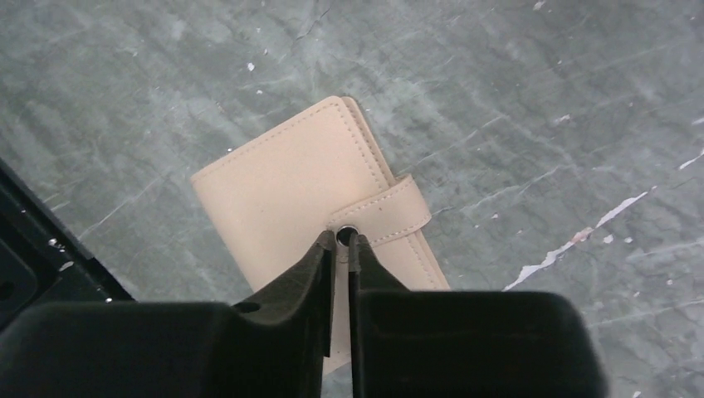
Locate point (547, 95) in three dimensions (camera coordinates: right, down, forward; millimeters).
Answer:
(80, -43, 151)

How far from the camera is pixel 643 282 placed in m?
0.164

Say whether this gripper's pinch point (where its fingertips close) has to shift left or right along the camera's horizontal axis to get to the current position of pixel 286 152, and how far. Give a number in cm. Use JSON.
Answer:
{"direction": "left", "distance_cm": 2.6}

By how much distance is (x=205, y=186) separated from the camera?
16.3cm

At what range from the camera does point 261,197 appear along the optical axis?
16.3 centimetres

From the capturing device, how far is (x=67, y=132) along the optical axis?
161 millimetres

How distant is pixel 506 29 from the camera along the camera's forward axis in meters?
0.147

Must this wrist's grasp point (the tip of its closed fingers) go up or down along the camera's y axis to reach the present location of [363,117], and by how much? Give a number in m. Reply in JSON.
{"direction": "up", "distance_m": 0.053}

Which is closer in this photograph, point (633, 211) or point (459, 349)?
point (459, 349)

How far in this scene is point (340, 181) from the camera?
160 mm

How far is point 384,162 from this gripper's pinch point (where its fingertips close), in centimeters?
3.9

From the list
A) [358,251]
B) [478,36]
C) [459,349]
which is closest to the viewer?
[459,349]

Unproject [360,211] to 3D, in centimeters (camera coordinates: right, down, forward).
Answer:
(0.1, 0.7, 16.2)

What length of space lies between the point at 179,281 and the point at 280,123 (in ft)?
0.297

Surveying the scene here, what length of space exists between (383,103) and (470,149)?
0.043 metres

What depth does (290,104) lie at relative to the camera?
0.510 feet

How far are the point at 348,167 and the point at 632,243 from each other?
132 mm

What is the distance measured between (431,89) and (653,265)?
12.9cm

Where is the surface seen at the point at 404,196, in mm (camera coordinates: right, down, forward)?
(20, -1, 159)

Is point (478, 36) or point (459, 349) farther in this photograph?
point (478, 36)

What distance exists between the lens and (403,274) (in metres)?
0.167

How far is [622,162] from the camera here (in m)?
0.154

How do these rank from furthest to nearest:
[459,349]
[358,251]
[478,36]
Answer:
1. [478,36]
2. [358,251]
3. [459,349]

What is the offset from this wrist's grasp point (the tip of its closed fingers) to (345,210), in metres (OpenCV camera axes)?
(0.000, -0.013, 0.012)

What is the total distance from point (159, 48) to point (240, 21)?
0.122 ft
